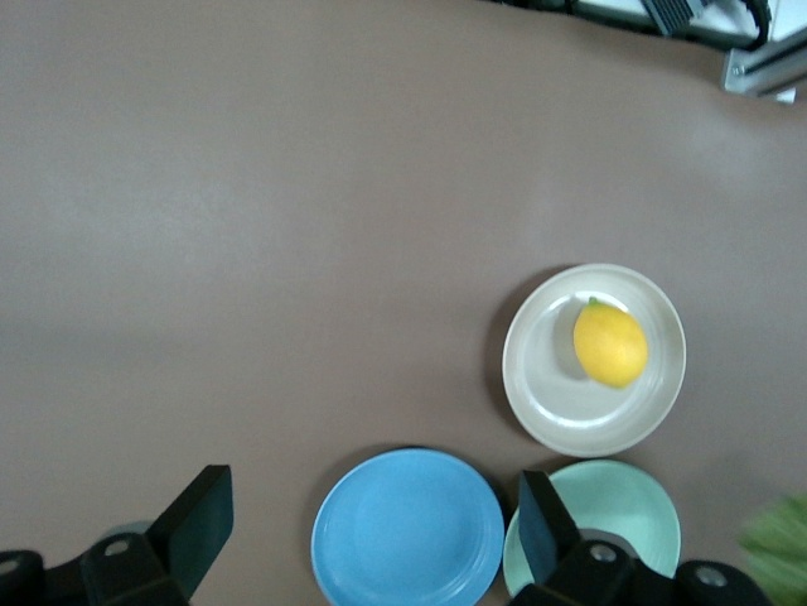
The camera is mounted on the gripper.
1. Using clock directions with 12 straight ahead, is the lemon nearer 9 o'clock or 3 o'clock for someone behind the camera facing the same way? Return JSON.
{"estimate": "3 o'clock"}
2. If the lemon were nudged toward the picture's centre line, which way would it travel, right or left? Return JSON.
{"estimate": "left"}
